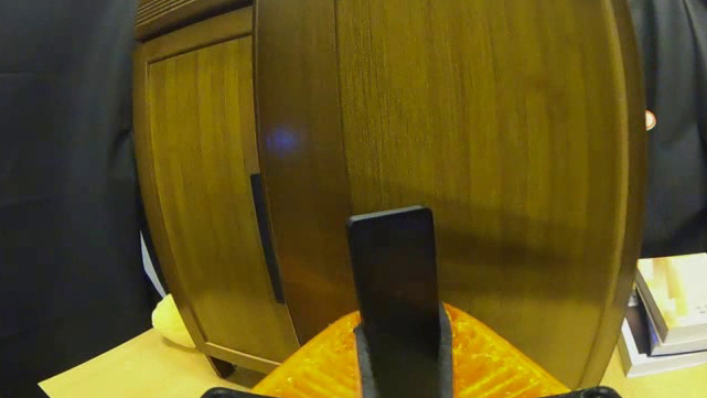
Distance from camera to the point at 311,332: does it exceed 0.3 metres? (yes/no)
No
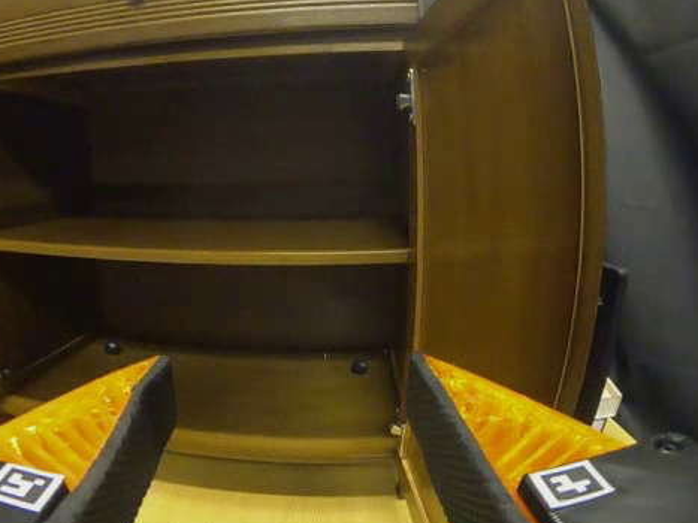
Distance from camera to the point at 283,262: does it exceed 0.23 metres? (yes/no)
Yes
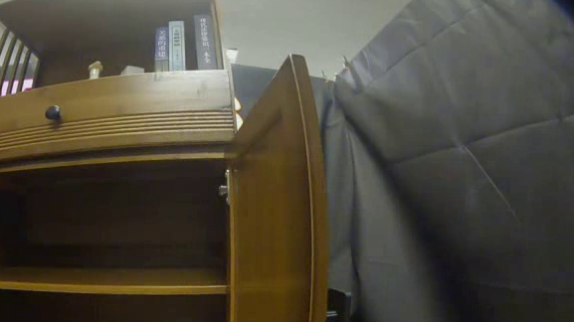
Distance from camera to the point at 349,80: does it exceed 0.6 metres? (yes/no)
Yes
